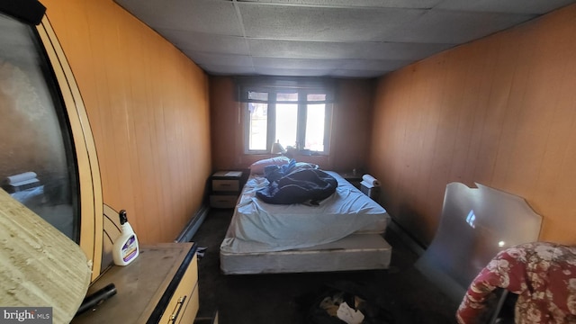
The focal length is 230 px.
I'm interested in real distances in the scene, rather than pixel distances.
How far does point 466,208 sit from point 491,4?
147 cm

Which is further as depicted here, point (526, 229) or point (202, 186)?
point (202, 186)

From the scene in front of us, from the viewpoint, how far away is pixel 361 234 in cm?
220

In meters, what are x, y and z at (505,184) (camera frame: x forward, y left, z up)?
(1.67, -1.56, -0.16)

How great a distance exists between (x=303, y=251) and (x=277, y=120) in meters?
2.50

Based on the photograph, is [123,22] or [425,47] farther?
[425,47]

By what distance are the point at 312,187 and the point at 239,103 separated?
213cm

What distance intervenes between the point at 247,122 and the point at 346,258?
2.69 m

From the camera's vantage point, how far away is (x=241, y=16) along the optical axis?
1.58 meters

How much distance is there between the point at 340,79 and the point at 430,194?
227 cm

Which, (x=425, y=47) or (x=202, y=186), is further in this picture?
(x=202, y=186)

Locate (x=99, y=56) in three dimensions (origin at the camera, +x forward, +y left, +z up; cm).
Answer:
(131, 106, 60)

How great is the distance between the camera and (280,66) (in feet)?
9.93

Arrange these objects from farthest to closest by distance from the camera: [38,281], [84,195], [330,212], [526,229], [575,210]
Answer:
[330,212] > [526,229] > [575,210] > [84,195] > [38,281]

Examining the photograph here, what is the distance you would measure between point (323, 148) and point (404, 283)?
8.02 ft

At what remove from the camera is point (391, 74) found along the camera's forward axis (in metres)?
3.34

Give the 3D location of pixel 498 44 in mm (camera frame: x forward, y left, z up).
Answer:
(1740, -1570, 877)

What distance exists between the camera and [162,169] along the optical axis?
2.13 m

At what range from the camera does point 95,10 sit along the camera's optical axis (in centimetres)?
129

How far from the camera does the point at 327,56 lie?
98.9 inches

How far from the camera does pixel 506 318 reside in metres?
1.35

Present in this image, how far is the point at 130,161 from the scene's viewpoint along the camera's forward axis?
5.28ft

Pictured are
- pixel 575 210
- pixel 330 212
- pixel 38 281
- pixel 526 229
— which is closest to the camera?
pixel 38 281
